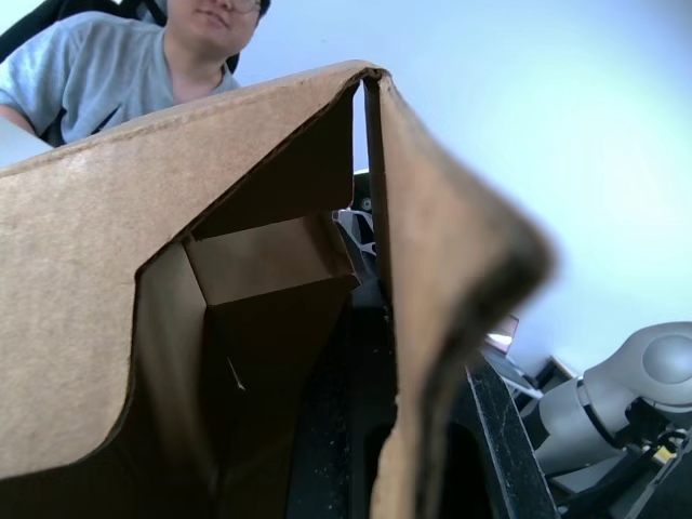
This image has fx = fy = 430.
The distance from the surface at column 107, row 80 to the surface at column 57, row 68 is 8.8 centimeters.
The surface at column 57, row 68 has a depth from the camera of 79.7 centimeters.
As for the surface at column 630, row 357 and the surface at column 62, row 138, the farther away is the surface at column 62, row 138.
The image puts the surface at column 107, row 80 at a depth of 81.7 centimeters.
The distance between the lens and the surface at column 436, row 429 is 6.1 centimeters.
